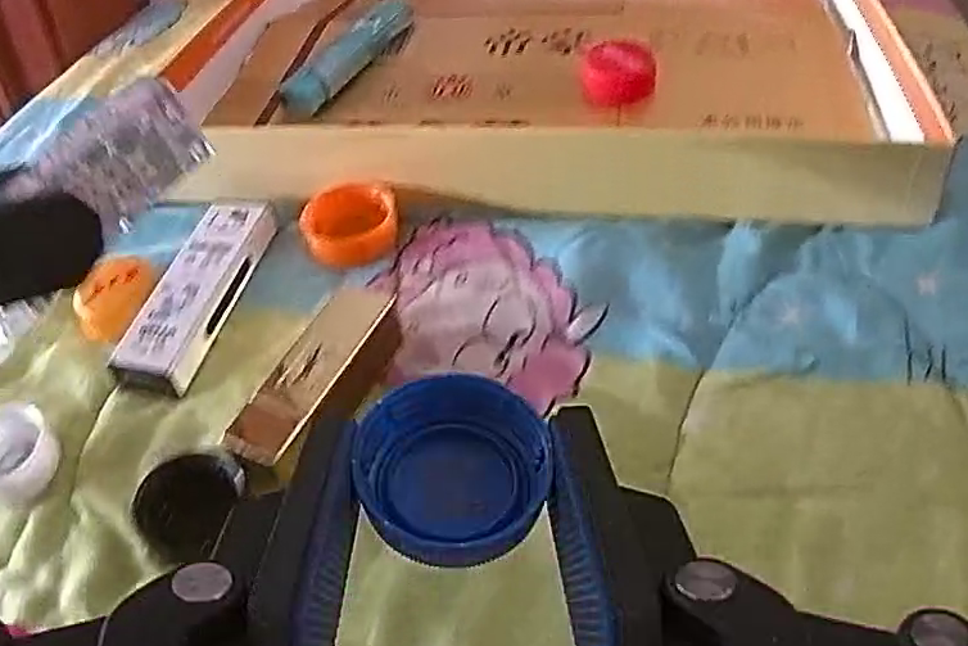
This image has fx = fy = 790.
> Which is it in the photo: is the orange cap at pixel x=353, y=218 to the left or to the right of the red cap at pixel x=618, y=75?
Left.
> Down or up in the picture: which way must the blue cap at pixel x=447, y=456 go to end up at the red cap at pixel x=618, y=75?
Up.
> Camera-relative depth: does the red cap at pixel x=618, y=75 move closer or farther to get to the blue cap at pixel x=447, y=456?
Closer.
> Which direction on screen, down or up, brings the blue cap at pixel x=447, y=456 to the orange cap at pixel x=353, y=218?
Up.
